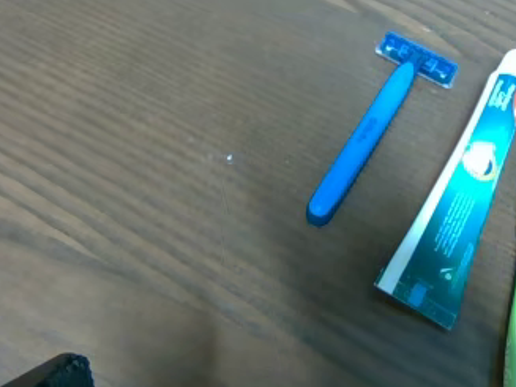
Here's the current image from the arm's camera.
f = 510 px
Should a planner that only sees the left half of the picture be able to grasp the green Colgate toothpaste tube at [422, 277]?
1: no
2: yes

1

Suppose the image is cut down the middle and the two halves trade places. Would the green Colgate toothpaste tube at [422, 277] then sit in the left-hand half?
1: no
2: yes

2

